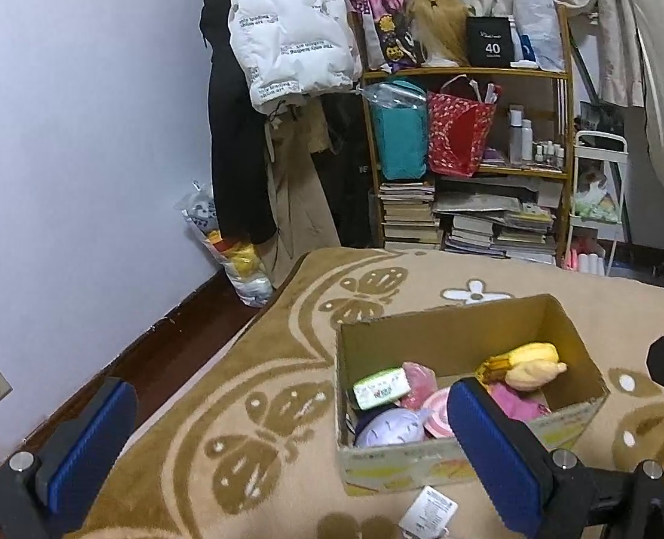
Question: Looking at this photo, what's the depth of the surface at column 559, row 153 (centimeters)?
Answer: Close to 101.7 cm.

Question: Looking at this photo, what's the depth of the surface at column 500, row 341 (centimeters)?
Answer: Close to 39.1 cm.

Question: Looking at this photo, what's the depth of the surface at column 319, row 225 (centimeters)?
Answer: Close to 129.4 cm.

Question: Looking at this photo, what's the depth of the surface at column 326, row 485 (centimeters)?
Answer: Close to 32.6 cm.

